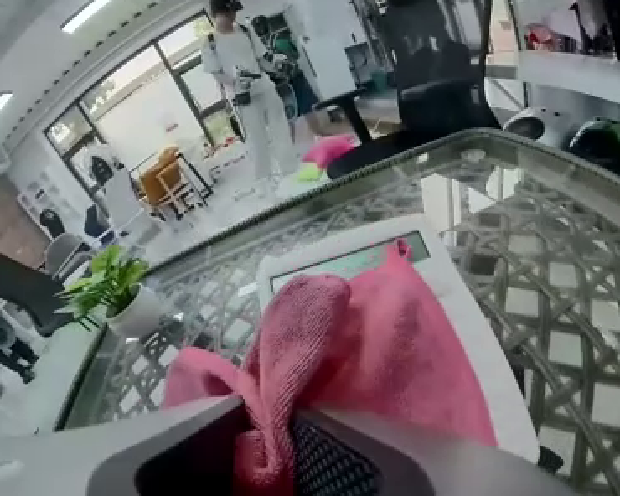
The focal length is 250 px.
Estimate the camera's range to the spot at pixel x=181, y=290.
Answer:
0.297 metres
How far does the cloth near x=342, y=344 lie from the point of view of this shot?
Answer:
0.103 metres
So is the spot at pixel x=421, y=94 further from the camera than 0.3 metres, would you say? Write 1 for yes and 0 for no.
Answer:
1
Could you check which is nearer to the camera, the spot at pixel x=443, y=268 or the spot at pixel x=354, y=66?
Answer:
the spot at pixel x=443, y=268
